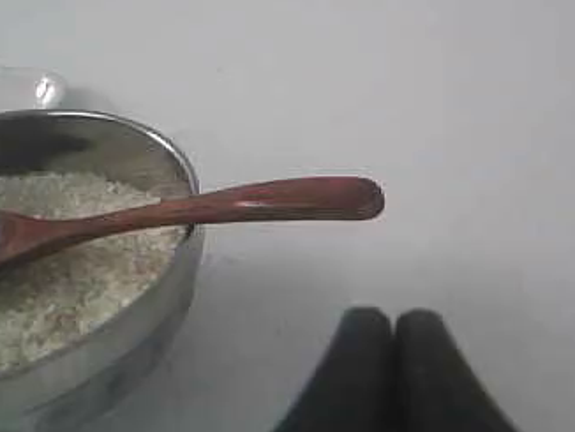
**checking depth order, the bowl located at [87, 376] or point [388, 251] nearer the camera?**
The bowl located at [87, 376]

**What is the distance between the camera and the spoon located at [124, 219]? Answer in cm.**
Around 31.2 centimetres

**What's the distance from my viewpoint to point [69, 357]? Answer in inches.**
Around 11.0 inches

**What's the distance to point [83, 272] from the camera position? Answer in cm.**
Around 32.9 centimetres

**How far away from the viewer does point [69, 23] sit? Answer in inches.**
Around 22.2 inches

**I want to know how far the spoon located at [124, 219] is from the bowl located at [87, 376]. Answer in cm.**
Around 5.4 centimetres

